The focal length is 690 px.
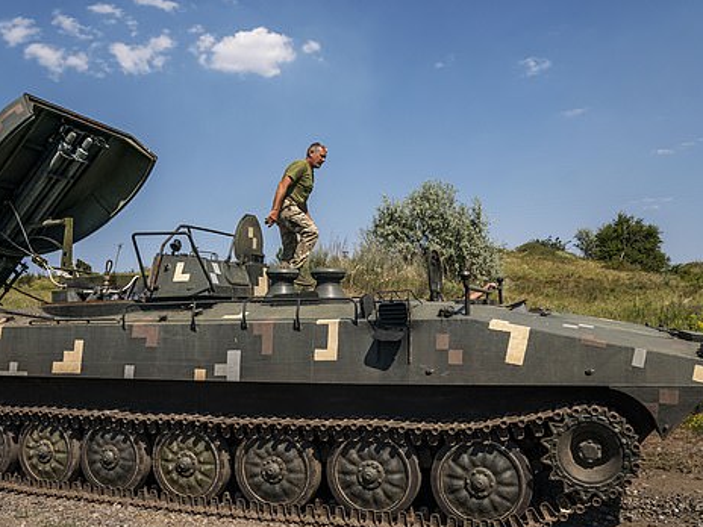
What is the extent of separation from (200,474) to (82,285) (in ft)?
11.1

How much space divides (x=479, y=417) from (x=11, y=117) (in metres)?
7.35

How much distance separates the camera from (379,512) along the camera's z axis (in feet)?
23.5

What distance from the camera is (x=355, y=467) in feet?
23.9

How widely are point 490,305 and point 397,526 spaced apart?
105 inches

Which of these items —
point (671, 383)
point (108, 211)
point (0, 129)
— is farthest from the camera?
point (108, 211)

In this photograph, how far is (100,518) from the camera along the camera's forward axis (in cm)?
740

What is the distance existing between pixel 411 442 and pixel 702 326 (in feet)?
28.4

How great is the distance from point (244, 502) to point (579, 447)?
11.9 ft

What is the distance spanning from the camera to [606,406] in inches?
268

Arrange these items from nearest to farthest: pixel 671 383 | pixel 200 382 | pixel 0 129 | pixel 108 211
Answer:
pixel 671 383
pixel 200 382
pixel 0 129
pixel 108 211

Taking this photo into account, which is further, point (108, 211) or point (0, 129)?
point (108, 211)

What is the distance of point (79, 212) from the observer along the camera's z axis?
38.5 feet

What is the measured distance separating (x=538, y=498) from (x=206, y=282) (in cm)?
450

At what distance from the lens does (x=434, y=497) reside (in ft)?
23.5

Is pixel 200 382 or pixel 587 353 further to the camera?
pixel 200 382

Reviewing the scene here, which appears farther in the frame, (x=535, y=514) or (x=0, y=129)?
(x=0, y=129)

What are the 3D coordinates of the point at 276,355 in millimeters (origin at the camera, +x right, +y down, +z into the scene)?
(-819, 1000, 7411)

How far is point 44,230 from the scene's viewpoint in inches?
445

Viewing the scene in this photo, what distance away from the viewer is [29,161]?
10422mm

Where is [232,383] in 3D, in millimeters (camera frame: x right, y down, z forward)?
(-1365, 1383, 7754)

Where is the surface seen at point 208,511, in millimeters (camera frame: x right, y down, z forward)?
(-1621, 2808, 7593)

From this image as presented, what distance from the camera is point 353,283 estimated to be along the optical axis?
60.0 feet
